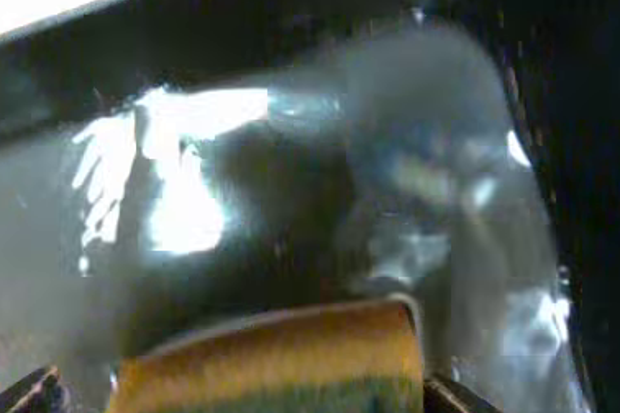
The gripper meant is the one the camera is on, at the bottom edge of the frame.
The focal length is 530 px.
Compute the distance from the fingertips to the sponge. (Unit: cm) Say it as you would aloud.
one centimetre
